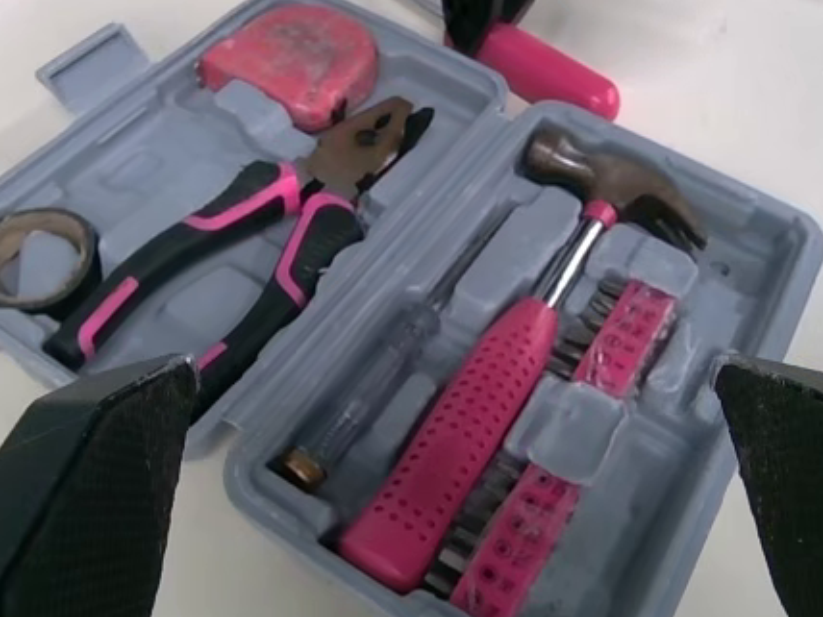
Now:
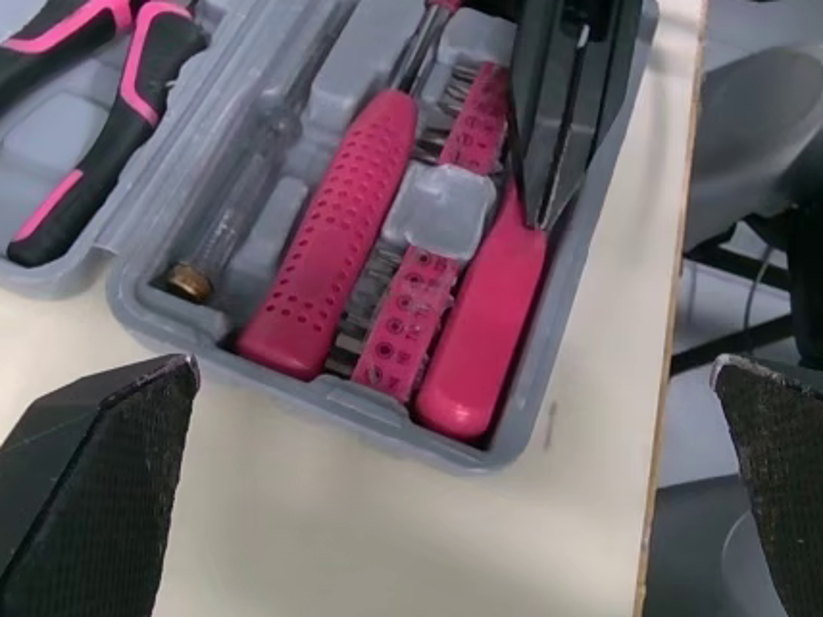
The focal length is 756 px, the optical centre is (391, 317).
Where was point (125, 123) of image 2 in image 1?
[275, 303]
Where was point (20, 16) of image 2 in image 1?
[204, 195]
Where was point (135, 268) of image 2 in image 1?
[255, 447]
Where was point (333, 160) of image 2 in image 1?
[465, 363]
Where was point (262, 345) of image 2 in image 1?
[364, 547]
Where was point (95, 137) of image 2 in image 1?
[245, 312]
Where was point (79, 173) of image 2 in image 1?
[224, 346]
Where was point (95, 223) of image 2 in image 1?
[227, 398]
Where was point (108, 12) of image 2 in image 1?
[280, 199]
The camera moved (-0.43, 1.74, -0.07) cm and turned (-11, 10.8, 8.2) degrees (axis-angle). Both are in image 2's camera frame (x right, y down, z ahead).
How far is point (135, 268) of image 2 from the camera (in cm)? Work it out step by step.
In image 1: (255, 447)
Lens distortion: small
With the camera's turn undone = (255, 447) rotated by (11, -10.8, -8.2) degrees = (115, 333)
Parallax in y = 333 - 268 = 65 px
Pixels from centre = 333 - 317 = 16 px
Depth = (focal length * move down - pixels from centre * move ahead) / parallax = (756 * 1.74 - 16 * (-0.07)) / 65 = (1315.44 - (-1.12)) / 65 = 1316.56 / 65 = 20.3 cm
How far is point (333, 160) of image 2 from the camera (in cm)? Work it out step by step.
In image 1: (465, 363)
Lens distortion: small
With the camera's turn undone = (465, 363) rotated by (11, -10.8, -8.2) degrees = (317, 216)
Parallax in y = 216 - 160 = 56 px
Pixels from centre = 216 - 317 = -101 px
Depth = (focal length * move down - pixels from centre * move ahead) / parallax = (756 * 1.74 - (-101) * (-0.07)) / 56 = (1315.44 - 7.07) / 56 = 1308.37 / 56 = 23.4 cm
